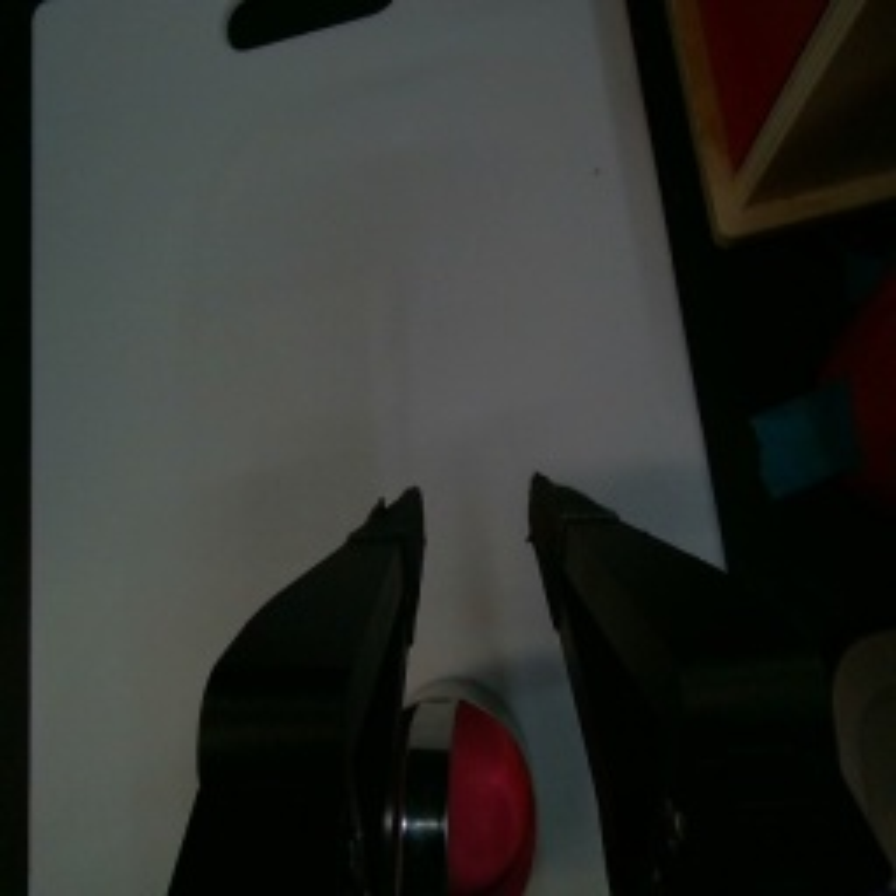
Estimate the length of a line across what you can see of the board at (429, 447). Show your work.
Real size ≈ 29.1 cm
Edge pixels: (33, 447), (701, 447)
Apparent size = 701 − 33 = 668 px
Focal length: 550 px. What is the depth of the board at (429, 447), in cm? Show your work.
Depth = focal length × real size ÷ apparent size = 550 × 29.1 ÷ 668 = 24.0 cm
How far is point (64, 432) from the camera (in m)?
0.247
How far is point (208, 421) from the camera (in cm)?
23.9
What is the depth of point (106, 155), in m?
0.262
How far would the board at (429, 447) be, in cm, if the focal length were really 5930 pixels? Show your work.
Depth = focal length × real size ÷ apparent size = 5930 × 29.1 ÷ 668 = 258.3 cm
